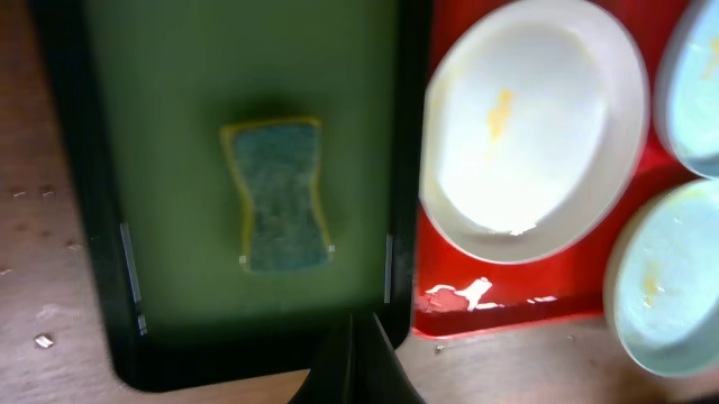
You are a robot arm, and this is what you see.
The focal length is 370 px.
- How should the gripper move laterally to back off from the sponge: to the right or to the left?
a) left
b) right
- b
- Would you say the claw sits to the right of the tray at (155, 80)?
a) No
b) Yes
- b
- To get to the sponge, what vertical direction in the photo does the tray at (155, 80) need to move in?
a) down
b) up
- a
